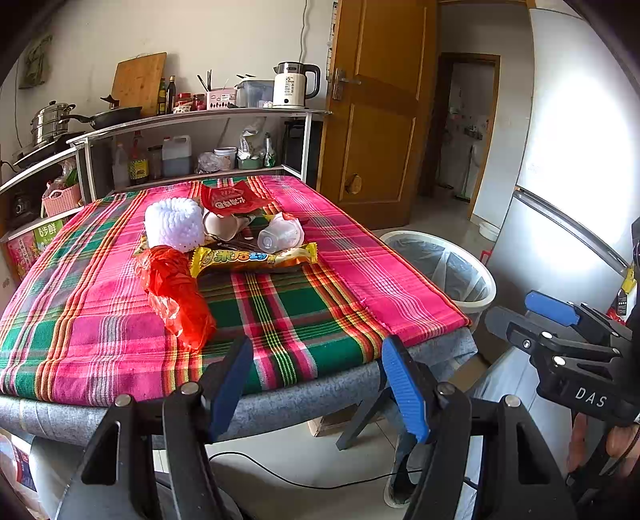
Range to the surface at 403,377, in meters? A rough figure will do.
0.09
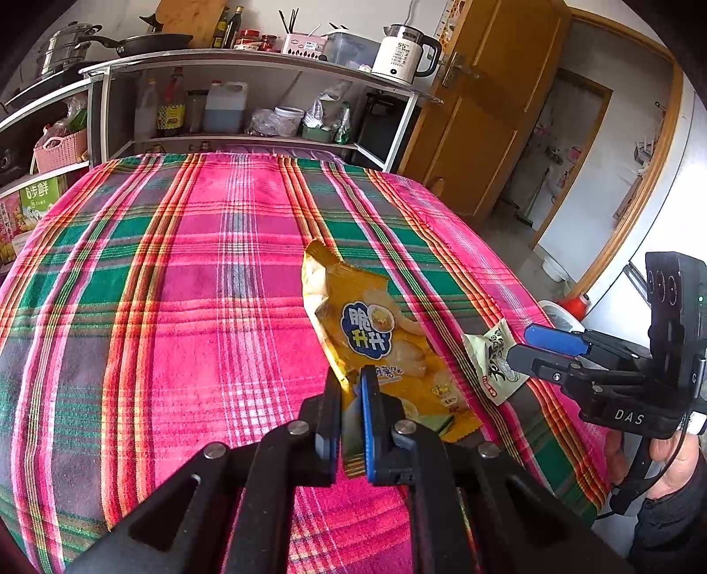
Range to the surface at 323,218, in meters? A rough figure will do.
0.27
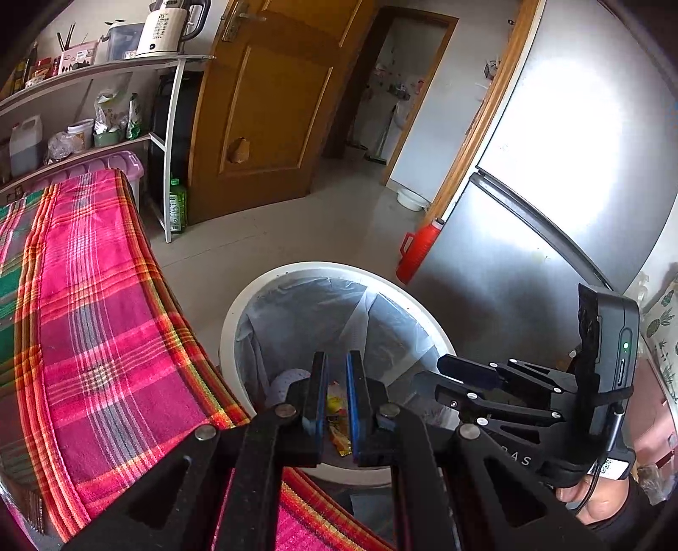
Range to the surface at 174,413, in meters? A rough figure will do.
0.11
